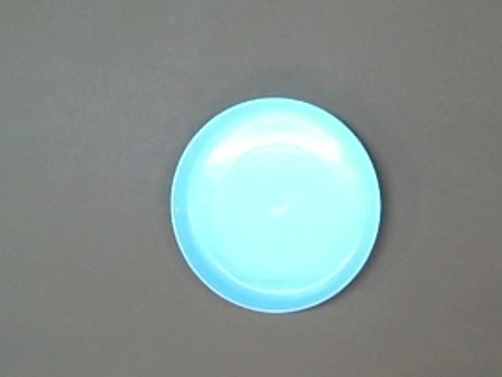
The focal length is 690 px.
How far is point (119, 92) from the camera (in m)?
0.615
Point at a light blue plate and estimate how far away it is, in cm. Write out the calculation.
Position in the image: (276, 190)
Edges: (276, 98), (276, 312)
Span in the image = 312 - 98 = 214 px
Physical span ≈ 18.6 cm
Depth = focal length * physical span / span in the image = 690 * 18.6 / 214 = 60.0 cm
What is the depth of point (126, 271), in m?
0.636
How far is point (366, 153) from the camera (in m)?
0.599
